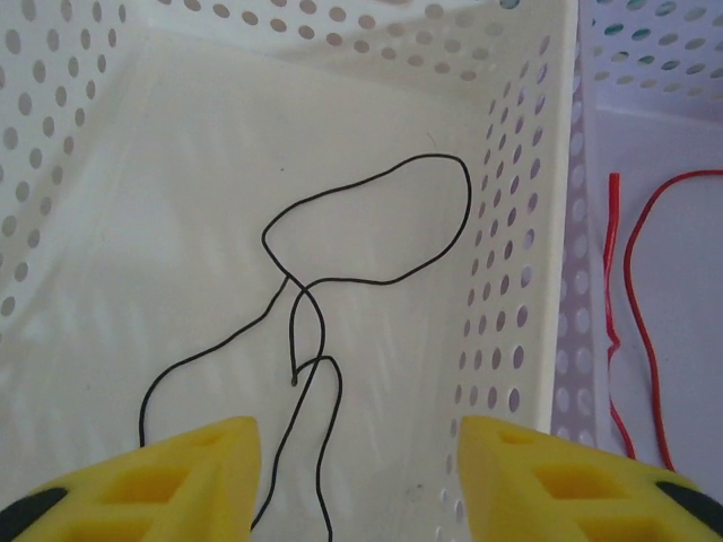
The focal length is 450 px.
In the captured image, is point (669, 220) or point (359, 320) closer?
point (359, 320)

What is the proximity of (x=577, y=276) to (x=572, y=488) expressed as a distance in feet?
0.333

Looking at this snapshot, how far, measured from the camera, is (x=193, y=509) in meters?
0.061

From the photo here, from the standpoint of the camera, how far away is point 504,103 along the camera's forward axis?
216 mm

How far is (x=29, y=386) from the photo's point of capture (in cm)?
19.0

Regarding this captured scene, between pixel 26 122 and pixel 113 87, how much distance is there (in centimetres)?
5.9

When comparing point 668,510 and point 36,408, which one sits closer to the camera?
point 668,510

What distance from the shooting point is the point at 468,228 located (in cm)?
23.0

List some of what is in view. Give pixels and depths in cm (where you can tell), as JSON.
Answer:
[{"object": "white basket", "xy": [515, 169], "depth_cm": 19.0}, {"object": "black cable", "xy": [386, 282]}]

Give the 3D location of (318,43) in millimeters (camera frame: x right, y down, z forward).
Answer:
(-20, -121, 233)

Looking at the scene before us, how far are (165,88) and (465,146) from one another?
163 mm

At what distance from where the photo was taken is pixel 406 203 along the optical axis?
234 mm

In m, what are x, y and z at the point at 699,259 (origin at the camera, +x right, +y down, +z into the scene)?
(0.197, -0.008, 0.251)

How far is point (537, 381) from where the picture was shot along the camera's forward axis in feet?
0.463

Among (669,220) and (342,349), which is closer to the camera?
(342,349)

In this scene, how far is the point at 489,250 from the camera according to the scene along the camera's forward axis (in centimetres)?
19.9

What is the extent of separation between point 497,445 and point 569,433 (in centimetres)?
9.6

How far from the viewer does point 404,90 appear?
0.247 m
